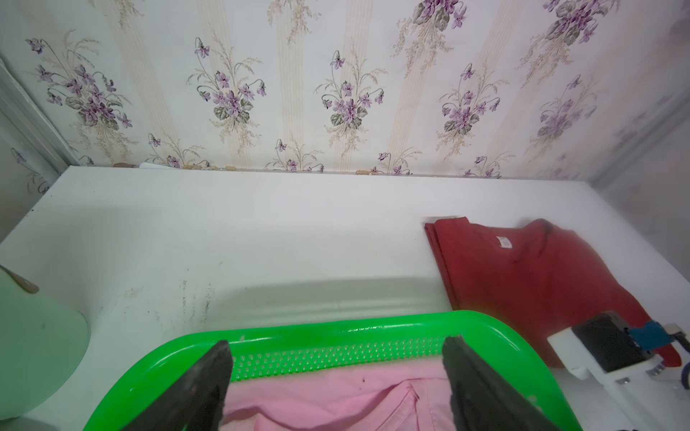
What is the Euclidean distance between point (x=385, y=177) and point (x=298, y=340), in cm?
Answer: 36.5 cm
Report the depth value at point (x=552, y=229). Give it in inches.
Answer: 17.2 in
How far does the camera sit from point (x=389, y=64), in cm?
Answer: 40.5 cm
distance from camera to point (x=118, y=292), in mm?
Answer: 315 mm
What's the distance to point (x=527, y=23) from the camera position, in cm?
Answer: 38.0 cm
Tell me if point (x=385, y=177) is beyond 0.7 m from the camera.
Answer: no
